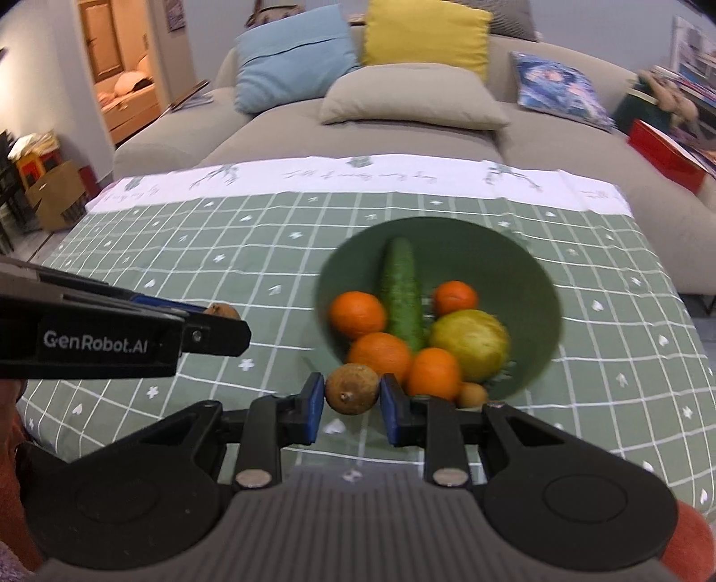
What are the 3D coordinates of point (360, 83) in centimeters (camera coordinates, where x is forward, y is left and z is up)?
(72.4, -1.7, 55.7)

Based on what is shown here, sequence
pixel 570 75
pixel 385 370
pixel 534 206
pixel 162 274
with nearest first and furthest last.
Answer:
pixel 385 370, pixel 162 274, pixel 534 206, pixel 570 75

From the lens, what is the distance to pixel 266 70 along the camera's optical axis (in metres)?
0.903

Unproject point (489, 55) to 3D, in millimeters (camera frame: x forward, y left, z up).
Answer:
(893, -490, 891)

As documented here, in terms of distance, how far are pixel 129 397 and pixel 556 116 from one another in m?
1.202

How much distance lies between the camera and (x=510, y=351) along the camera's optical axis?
11.05 inches

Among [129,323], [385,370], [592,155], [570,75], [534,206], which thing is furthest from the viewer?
[570,75]

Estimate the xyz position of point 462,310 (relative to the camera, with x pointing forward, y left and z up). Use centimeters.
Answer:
(26.4, -8.8, -0.6)

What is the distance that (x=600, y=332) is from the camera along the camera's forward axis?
0.294 metres

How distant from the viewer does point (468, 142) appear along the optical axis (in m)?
0.650

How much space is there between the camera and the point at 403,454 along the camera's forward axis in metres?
0.241

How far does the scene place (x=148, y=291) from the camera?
38.7 centimetres

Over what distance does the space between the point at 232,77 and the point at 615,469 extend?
1.447 m

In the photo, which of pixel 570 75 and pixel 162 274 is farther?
pixel 570 75

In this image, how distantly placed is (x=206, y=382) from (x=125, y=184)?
0.698 metres

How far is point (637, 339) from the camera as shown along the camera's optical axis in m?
0.280

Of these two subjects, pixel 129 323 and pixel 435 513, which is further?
pixel 129 323

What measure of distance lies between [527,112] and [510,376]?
918 mm

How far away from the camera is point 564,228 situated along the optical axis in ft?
1.386

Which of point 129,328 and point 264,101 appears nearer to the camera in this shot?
point 129,328

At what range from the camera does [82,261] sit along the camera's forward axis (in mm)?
463

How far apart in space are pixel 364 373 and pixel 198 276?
1.097 feet

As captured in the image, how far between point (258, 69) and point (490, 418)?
1219mm
